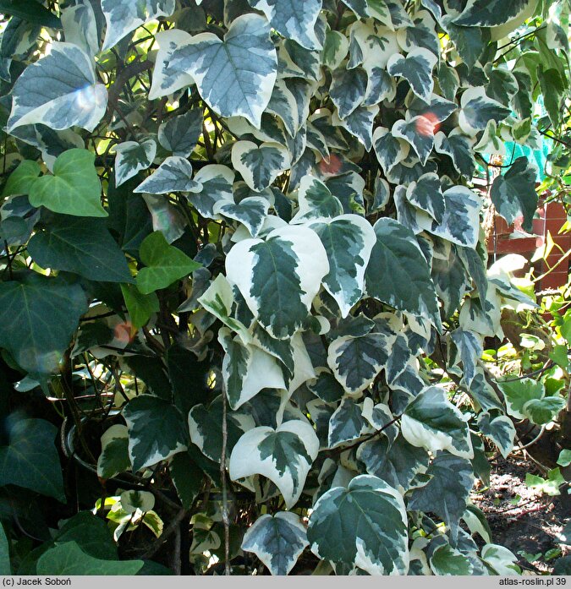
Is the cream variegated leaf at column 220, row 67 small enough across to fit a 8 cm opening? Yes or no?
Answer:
No.
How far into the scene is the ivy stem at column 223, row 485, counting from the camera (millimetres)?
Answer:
~1209 mm.
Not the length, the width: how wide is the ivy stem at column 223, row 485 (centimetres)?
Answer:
~0.4 cm.
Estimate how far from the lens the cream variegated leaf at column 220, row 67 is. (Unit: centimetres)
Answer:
~113.9 cm.
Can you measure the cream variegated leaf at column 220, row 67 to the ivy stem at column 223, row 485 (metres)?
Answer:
~0.520 m.
